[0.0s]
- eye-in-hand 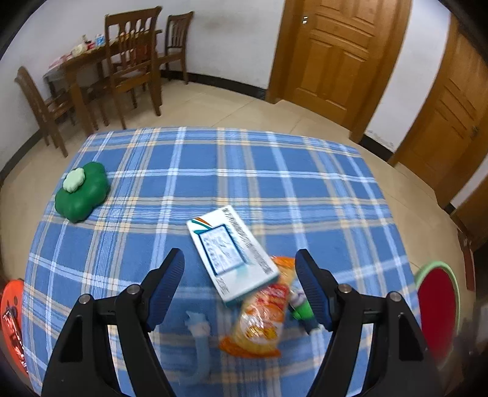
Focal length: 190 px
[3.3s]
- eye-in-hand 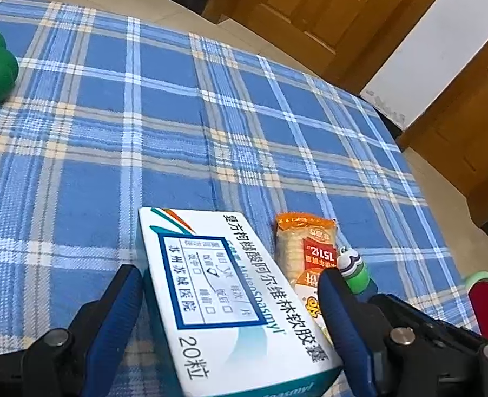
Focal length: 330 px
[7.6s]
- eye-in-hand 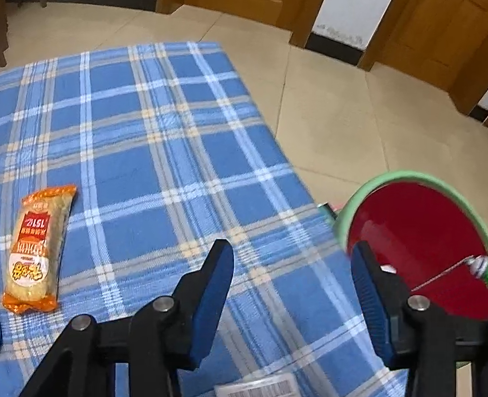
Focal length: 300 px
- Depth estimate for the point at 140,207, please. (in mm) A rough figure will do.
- 226 millimeters
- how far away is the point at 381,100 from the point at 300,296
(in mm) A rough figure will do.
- 1571 millimeters
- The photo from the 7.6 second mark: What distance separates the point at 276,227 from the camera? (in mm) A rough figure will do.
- 238 millimeters
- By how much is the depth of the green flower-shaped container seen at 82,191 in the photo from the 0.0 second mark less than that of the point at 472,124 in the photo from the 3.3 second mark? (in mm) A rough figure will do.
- 1587 millimeters
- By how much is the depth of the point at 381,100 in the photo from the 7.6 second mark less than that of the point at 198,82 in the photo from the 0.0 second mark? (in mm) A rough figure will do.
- 359 millimeters
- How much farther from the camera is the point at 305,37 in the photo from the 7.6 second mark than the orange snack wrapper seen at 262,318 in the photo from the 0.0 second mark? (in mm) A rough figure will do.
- 1403 millimeters
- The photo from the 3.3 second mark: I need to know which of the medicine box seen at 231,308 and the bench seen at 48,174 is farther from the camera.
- the bench
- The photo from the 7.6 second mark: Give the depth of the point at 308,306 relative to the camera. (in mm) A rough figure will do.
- 204 millimeters
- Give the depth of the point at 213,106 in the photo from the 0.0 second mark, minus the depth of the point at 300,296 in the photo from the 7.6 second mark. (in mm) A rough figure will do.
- 1278 millimeters
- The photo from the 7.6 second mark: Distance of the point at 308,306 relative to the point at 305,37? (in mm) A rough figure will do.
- 1705 millimeters
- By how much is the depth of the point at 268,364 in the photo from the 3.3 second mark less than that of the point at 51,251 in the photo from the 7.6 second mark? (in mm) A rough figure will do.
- 90 millimeters
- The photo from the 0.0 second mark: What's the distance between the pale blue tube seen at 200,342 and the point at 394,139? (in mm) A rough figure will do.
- 1880 millimeters
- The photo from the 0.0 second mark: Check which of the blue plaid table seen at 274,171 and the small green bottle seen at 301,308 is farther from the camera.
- the blue plaid table
